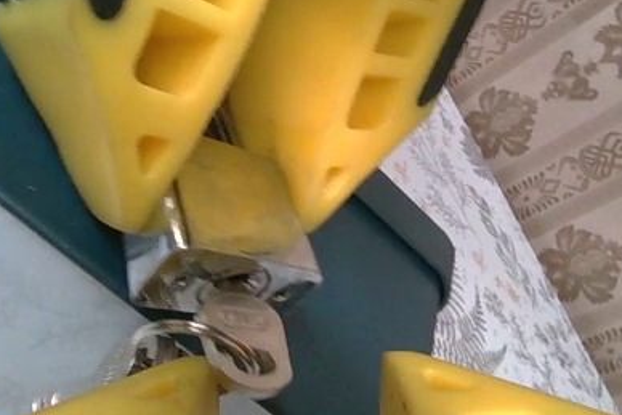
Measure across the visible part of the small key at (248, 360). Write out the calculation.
Actual size ≈ 1.6 cm
Opposite edges: (232, 292), (257, 398)
Size in pixels = √((257 - 232)² + (398 - 292)²) = 109 px
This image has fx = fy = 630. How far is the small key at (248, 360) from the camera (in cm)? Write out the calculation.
Distance from the camera = focal length · actual size / size in pixels = 630 · 1.6 / 109 = 9.2 cm
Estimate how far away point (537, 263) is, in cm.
52.7
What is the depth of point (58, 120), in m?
0.093
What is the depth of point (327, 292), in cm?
13.1
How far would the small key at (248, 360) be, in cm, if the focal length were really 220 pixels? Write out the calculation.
Distance from the camera = focal length · actual size / size in pixels = 220 · 1.6 / 109 = 3.2 cm
